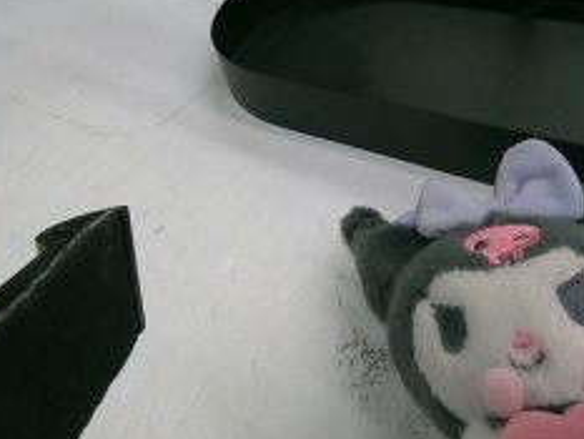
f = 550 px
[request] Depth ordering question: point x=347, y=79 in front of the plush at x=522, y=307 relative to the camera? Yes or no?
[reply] No.
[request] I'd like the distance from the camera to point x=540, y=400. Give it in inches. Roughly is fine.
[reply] 4
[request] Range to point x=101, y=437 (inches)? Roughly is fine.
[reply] 7
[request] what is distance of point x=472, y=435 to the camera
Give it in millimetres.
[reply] 111
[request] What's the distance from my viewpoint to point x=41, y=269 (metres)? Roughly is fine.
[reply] 0.07
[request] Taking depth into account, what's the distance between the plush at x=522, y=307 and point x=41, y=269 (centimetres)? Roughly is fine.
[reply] 9
